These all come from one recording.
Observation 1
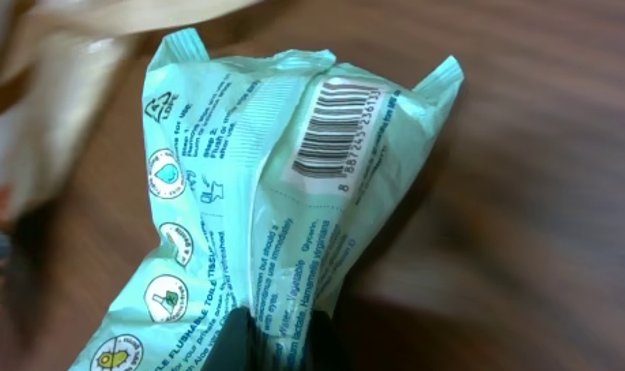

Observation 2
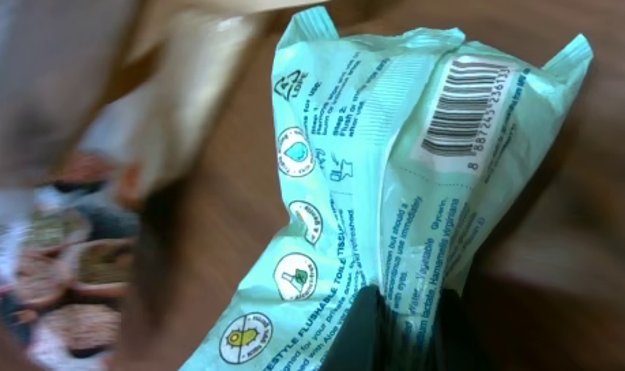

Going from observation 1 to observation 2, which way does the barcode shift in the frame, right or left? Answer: right
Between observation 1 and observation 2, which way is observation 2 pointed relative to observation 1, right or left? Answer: left
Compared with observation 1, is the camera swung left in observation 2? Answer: yes
